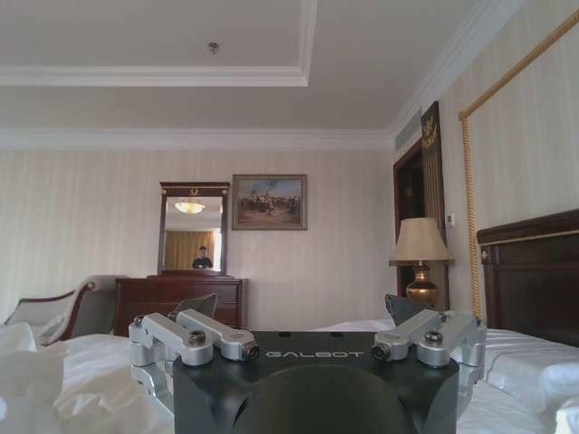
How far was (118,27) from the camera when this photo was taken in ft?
7.855

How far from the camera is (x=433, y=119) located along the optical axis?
2.697 meters

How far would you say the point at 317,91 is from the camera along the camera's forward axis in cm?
303.7

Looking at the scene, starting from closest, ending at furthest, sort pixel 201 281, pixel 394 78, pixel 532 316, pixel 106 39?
pixel 532 316
pixel 106 39
pixel 394 78
pixel 201 281

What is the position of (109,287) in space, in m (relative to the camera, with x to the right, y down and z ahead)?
(-1.550, 0.592, 3.114)

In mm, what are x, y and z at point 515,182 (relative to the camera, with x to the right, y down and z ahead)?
(1151, -190, 1766)

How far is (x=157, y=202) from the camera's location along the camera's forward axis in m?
3.754

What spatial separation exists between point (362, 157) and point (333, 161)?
0.316 m

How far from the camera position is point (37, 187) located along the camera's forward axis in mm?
3765

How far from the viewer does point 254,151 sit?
151.28 inches

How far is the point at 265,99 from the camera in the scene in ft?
10.446

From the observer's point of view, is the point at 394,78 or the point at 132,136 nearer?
the point at 394,78

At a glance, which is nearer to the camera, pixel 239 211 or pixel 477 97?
pixel 477 97

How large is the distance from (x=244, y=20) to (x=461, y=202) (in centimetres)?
186.7

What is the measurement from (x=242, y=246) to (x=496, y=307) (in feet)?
7.968

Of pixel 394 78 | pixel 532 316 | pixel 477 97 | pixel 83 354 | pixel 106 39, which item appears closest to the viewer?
pixel 83 354

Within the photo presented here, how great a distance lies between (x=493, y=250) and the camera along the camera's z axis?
6.056 ft

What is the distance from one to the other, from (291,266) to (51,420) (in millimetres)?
3335

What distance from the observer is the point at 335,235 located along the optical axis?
3.709 m

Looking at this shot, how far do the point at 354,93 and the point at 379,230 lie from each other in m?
1.420

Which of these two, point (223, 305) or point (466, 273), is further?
point (223, 305)

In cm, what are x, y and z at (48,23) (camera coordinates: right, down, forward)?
(-159.5, -132.1, 236.6)

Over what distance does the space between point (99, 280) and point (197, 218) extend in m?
1.107
